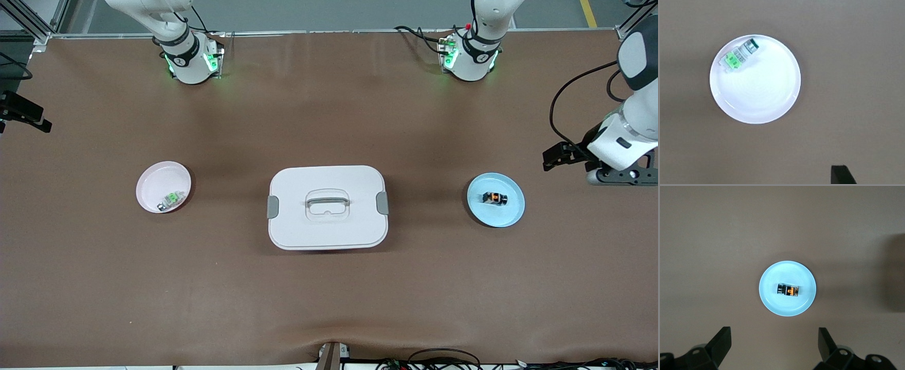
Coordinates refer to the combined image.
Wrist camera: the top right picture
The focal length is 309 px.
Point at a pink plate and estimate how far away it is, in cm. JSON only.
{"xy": [770, 99], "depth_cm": 64.3}
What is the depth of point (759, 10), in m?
0.620
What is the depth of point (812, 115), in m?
0.650
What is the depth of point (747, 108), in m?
0.648
